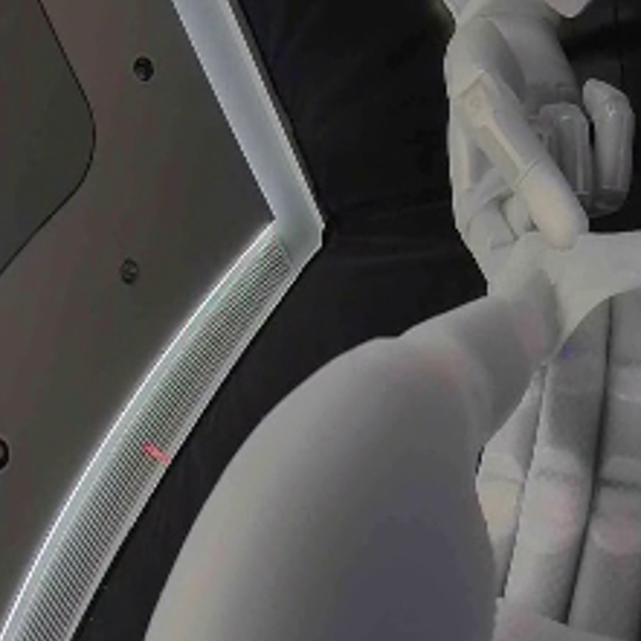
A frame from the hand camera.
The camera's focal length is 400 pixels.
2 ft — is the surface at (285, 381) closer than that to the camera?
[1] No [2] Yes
1
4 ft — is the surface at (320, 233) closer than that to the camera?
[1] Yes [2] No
2
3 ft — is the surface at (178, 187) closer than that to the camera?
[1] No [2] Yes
1
